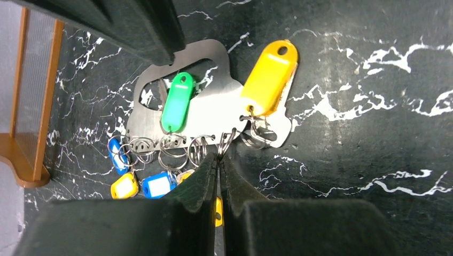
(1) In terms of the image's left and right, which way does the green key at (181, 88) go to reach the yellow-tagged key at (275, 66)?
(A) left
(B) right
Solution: B
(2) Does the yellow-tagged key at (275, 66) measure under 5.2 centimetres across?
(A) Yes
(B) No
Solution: A
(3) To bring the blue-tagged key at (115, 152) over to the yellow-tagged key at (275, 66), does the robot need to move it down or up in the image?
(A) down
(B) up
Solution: B
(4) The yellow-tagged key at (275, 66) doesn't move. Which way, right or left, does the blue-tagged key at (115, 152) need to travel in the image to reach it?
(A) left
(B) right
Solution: B
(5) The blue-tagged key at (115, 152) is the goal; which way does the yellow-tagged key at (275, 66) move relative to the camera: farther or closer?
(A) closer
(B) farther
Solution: B
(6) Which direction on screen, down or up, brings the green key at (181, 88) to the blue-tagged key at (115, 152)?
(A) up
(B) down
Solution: B
